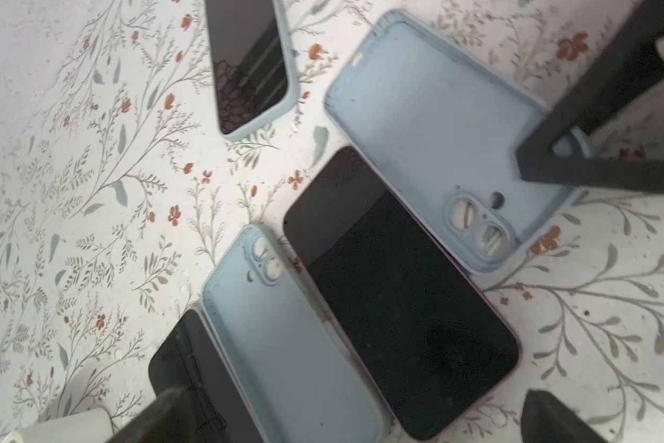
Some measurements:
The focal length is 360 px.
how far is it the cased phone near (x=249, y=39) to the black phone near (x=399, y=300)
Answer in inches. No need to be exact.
approximately 8 inches
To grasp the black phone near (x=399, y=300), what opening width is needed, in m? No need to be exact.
approximately 0.07 meters
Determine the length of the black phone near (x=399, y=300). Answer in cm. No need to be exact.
approximately 15 centimeters
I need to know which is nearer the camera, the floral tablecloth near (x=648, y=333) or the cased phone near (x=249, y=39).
the floral tablecloth
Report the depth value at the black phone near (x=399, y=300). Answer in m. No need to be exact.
approximately 0.19 meters
